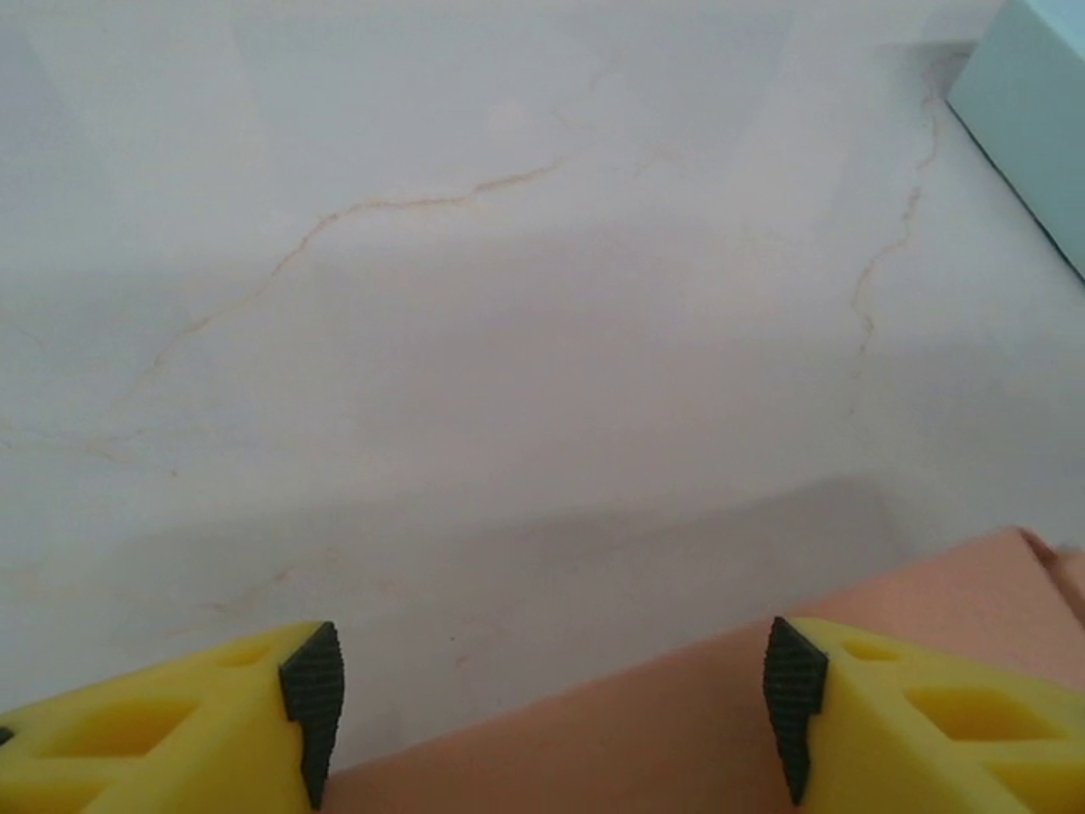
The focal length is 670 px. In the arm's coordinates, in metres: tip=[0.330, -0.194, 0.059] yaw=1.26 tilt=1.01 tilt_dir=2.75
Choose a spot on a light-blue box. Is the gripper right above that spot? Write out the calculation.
Light-blue box: at (1019, 92)
Where the gripper would land: (525, 703)
Gap right in the picture: about 0.160 m
Gap up in the picture: about 0.184 m
Picture right, in the arm's axes = (cos(yaw), sin(yaw)) = (cos(1.26), sin(1.26)) = (0.306, 0.952)
Picture up, in the arm's axes = (-sin(yaw), cos(yaw)) = (-0.952, 0.306)
Move = gap right * picture right + gap up * picture up = 0.160 * (0.306, 0.952) + 0.184 * (-0.952, 0.306) = (-0.126, 0.209) m
Goal = tip + move = (0.330, -0.194) + (-0.126, 0.209) = (0.204, 0.015) m
Length of the move = sqrt((-0.126)^2 + 0.209^2) = 0.244 m
Lined up (within 0.02 m)? 0.244 >= 0.02, so no
